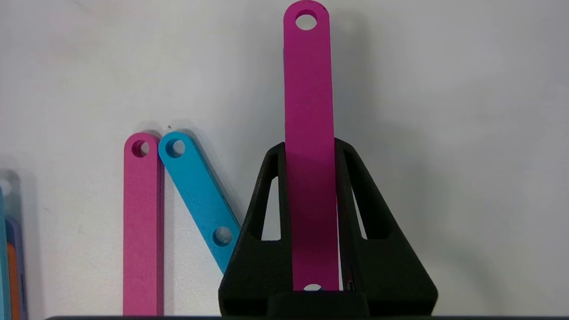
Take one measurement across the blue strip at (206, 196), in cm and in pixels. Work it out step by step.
Actual size: about 1.9 cm
Edges: (187, 207), (221, 189)
Size in the image = sqrt((221 - 187)^2 + (207 - 189)^2) = 38 px
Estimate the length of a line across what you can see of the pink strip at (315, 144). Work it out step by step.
Actual size: about 2.1 cm
Edges: (285, 146), (334, 144)
Size in the image = sqrt((334 - 285)^2 + (146 - 144)^2) = 49 px
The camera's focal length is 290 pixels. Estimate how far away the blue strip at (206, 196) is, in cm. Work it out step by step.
Distance from the camera = focal length * actual size / size in the image = 290 * 1.9 / 38 = 14.5 cm
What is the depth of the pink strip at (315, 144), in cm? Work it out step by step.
Distance from the camera = focal length * actual size / size in the image = 290 * 2.1 / 49 = 12.4 cm
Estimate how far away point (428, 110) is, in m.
0.148
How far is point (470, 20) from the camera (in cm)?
15.0
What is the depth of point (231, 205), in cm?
15.0
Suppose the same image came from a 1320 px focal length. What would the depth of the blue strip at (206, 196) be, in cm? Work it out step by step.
Distance from the camera = focal length * actual size / size in the image = 1320 * 1.9 / 38 = 66.0 cm
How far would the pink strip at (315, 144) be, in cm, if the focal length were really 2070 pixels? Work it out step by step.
Distance from the camera = focal length * actual size / size in the image = 2070 * 2.1 / 49 = 88.7 cm
